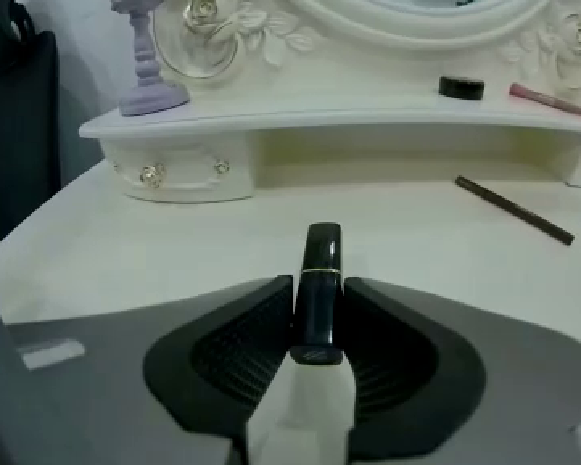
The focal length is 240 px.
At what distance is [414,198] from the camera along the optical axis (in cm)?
21.8

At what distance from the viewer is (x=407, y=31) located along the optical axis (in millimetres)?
182

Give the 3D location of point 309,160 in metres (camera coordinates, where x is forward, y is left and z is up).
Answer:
(0.293, -0.023, 0.089)

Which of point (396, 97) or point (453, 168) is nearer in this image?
point (396, 97)

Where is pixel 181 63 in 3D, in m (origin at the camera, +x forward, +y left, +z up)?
(0.248, 0.147, 0.202)

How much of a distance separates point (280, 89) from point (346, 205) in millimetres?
164

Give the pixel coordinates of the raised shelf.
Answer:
(342, 134)

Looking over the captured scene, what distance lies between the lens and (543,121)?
13.8 centimetres

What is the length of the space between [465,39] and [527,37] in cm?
10.7

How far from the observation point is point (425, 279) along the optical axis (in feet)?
0.511

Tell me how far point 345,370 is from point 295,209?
138 mm

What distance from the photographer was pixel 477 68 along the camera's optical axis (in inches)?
7.91

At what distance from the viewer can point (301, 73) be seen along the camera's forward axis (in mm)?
244

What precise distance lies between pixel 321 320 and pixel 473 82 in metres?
0.256

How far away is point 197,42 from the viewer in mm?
226

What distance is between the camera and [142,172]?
0.681 feet

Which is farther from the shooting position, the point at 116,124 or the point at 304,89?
the point at 304,89

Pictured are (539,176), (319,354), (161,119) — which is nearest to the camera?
(319,354)
